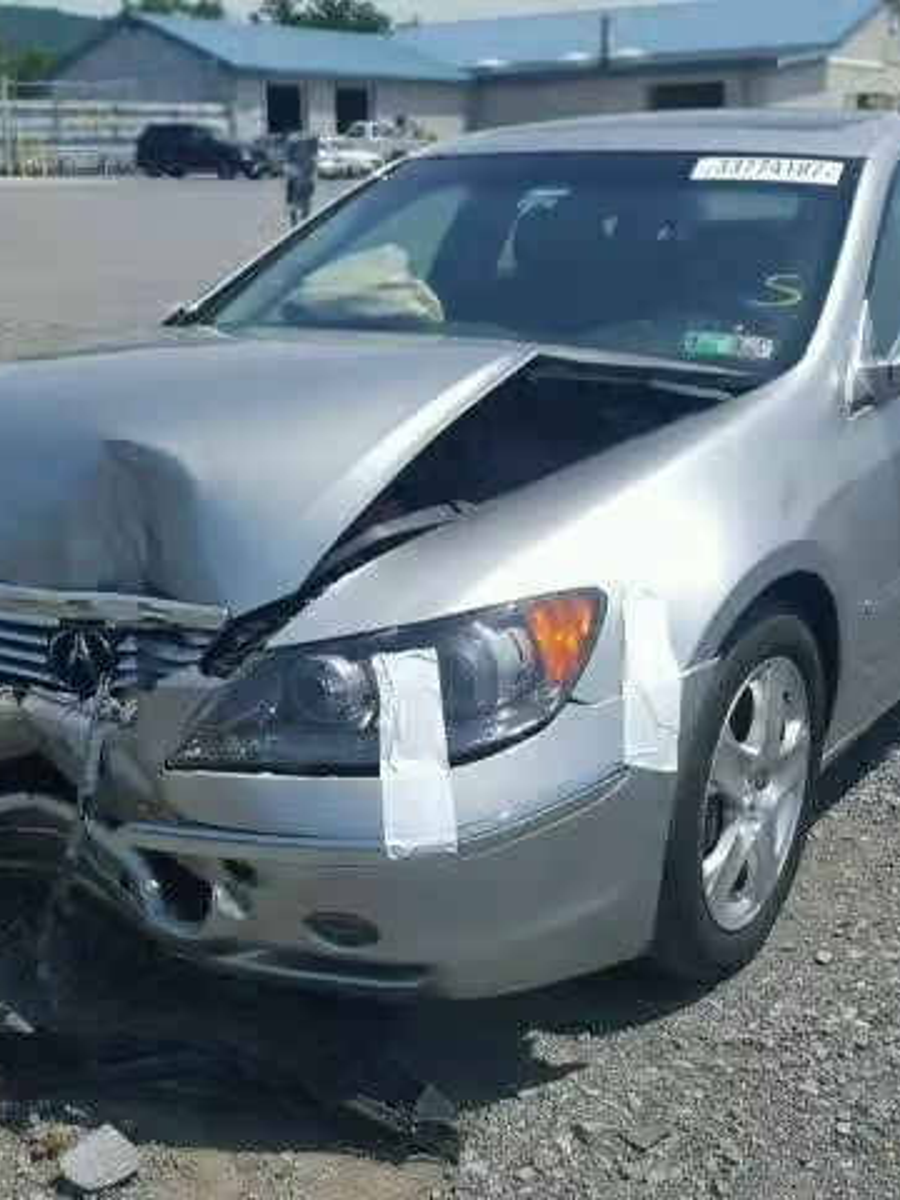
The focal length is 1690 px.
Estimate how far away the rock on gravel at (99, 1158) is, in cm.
278.3
